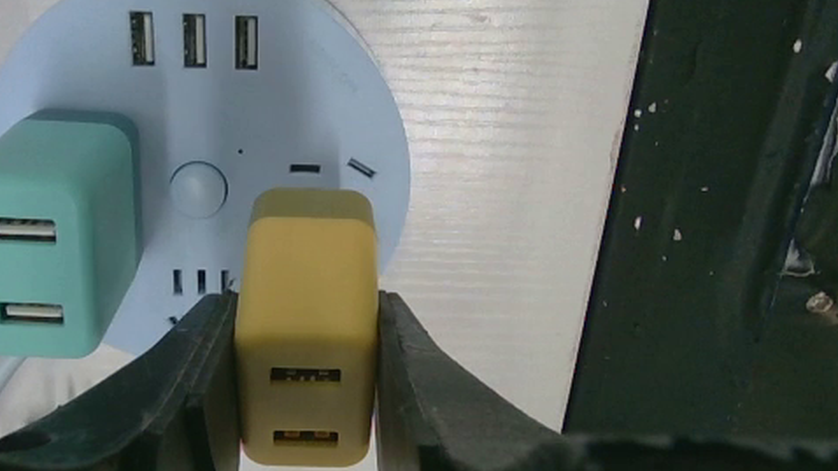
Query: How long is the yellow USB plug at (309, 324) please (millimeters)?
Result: Estimated 54 millimeters.
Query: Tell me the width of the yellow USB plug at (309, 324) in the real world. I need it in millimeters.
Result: Something like 24 millimeters.
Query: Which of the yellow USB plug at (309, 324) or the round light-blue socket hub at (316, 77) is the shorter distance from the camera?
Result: Pretty sure it's the yellow USB plug.
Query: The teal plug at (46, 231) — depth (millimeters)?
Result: Roughly 126 millimeters from the viewpoint.
